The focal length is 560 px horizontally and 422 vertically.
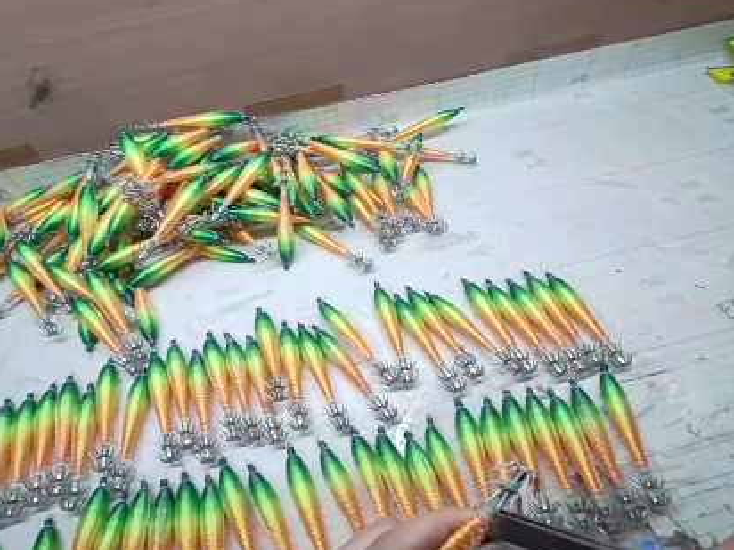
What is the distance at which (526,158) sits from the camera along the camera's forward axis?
515mm

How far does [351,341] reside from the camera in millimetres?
391

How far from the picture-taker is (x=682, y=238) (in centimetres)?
44.5

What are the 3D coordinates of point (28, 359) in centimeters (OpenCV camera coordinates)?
(-25.4, 8.4, 41.1)

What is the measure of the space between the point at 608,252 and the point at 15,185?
0.502 meters

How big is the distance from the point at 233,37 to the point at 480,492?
450mm

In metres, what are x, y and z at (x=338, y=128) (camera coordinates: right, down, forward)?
(-0.027, -0.184, 0.530)

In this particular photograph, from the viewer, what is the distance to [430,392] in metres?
0.368

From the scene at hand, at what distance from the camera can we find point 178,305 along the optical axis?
0.438 m

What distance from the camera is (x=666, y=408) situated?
13.86 inches

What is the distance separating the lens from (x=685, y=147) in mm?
514

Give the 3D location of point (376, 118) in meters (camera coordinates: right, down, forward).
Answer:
(0.009, -0.198, 0.537)

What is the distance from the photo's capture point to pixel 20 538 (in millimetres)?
329

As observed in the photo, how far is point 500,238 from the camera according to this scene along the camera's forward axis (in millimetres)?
453
